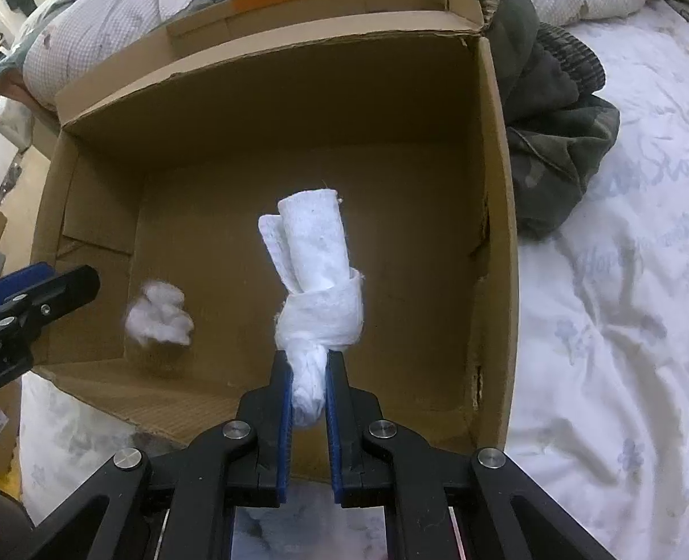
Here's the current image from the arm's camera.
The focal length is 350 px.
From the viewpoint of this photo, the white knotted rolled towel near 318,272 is 12 centimetres away.
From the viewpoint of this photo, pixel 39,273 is 15 centimetres away.
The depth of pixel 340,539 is 17 centimetres.
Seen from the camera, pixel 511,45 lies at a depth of 17 centimetres.
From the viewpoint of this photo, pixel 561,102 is 19 centimetres away.
